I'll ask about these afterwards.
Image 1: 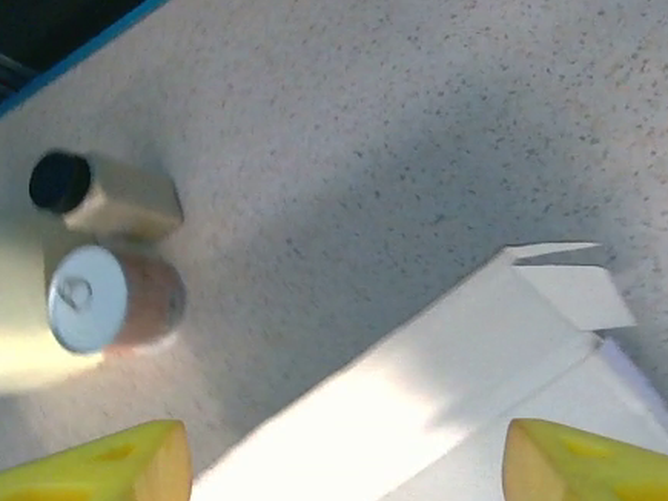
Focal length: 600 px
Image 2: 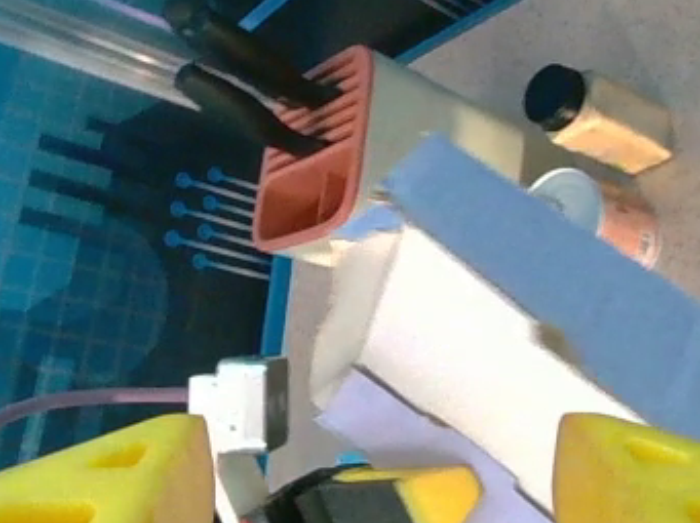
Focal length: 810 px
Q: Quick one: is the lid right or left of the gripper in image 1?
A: Left.
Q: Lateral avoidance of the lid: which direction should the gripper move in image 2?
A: Left.
